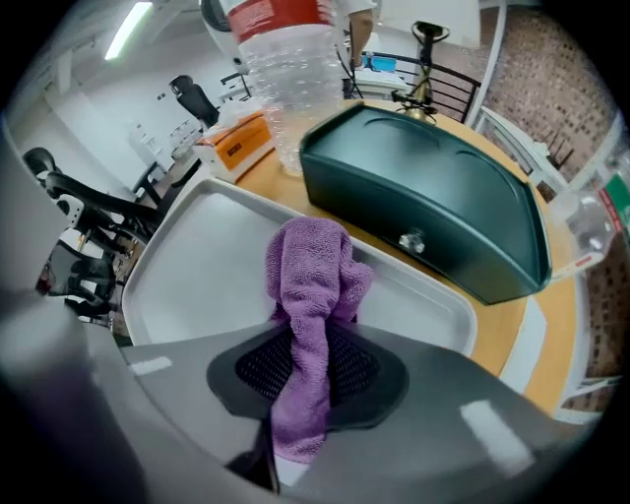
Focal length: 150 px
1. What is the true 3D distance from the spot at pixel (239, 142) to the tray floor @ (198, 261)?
19.0 cm.
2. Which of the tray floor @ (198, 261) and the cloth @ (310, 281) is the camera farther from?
The tray floor.
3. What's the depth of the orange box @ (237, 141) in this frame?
18.8 cm.
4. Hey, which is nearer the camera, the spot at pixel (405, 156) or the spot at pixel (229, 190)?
The spot at pixel (405, 156).
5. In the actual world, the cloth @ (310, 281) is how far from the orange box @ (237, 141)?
24.1 cm.
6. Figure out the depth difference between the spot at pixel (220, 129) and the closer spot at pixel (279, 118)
3.2 cm.
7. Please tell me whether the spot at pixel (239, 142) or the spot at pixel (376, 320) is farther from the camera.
The spot at pixel (239, 142).
